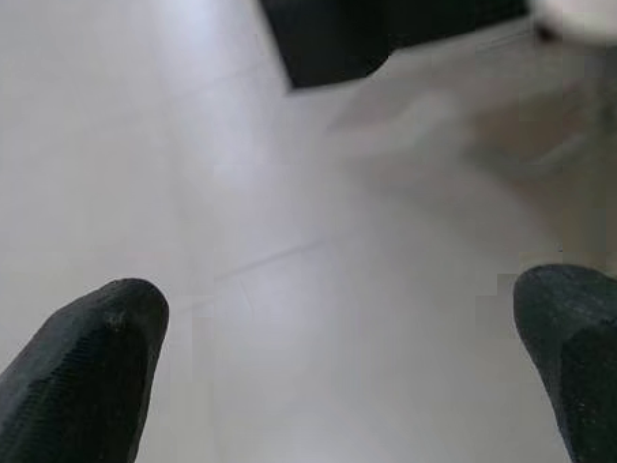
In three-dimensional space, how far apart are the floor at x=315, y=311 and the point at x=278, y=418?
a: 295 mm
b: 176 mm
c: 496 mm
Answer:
b
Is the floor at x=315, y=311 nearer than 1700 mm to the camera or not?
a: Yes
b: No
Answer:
a
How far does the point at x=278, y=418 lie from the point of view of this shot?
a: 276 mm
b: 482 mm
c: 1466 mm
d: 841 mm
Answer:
d
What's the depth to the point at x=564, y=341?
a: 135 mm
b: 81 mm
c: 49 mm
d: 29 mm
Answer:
b
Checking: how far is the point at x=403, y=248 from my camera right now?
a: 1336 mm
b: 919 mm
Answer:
b
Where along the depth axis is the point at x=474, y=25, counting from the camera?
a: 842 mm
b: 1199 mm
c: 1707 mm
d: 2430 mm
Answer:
a
